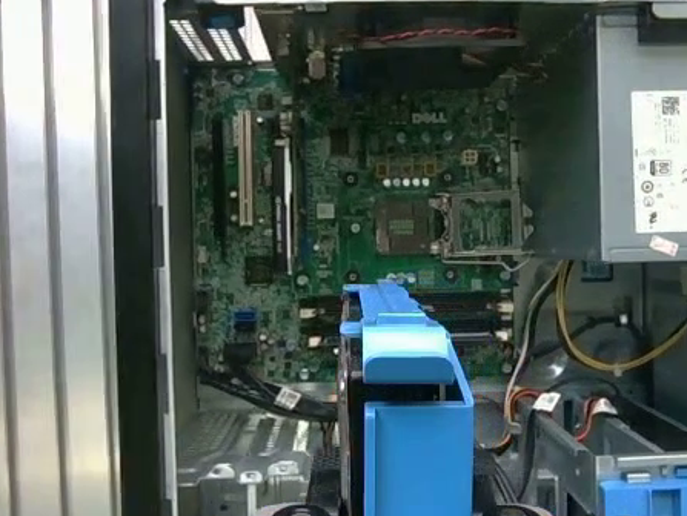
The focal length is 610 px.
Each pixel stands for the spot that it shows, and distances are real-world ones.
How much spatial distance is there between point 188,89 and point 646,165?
1.051 ft

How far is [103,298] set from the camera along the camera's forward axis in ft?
1.600

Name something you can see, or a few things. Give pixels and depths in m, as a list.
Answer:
- disk (404, 435): 0.110 m

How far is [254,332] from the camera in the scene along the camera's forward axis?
464 millimetres

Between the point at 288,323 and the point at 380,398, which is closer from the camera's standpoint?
the point at 380,398

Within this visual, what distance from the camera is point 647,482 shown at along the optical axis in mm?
325

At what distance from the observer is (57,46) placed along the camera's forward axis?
48.2 centimetres

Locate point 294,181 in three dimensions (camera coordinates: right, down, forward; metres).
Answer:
(-0.032, -0.050, 0.399)

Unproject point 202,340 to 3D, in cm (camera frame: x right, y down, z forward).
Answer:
(-10.7, 6.2, 46.7)

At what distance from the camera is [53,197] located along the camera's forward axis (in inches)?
19.09

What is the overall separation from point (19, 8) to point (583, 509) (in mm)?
539

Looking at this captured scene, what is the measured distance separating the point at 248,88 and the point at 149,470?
283 mm

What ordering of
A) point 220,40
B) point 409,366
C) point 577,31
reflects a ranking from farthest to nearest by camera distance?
point 220,40 > point 577,31 > point 409,366

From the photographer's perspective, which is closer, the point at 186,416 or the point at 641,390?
the point at 186,416

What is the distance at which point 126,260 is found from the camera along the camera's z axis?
0.310 meters

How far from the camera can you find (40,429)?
0.489 metres

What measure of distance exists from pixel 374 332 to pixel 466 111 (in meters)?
0.375

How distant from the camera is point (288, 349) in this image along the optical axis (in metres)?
0.463
